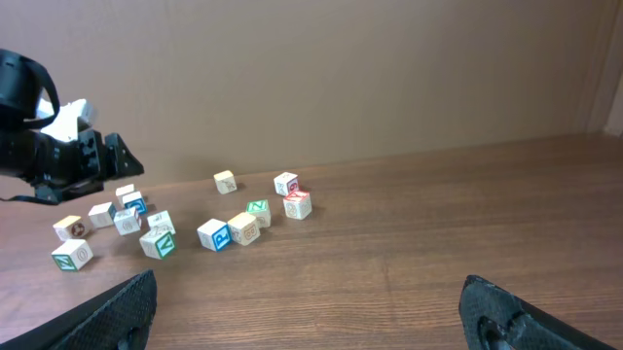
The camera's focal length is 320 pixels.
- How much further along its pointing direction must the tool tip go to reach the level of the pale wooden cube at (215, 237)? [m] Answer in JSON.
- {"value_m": 0.275}
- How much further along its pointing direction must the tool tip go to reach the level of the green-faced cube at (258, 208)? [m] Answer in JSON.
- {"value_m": 0.322}
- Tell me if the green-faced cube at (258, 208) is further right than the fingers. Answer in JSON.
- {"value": false}
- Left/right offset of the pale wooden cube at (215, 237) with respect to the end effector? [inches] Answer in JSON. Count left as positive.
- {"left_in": 5.0}
